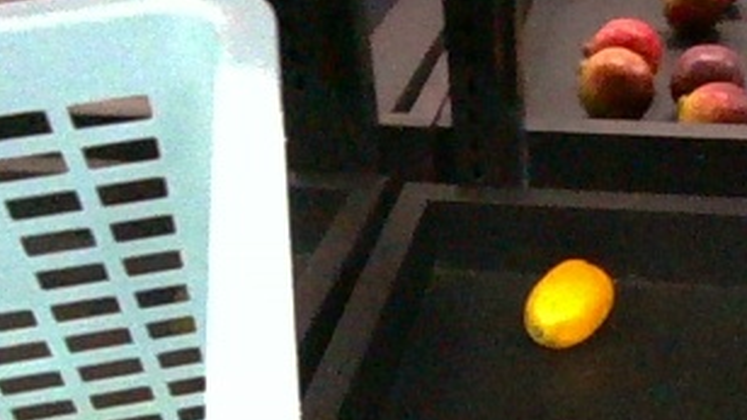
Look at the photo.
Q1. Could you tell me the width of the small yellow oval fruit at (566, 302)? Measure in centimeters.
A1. roughly 8.3 centimeters

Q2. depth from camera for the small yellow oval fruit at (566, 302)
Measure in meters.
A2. roughly 0.751 meters

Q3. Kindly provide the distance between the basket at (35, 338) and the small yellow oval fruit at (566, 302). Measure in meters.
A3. roughly 0.449 meters

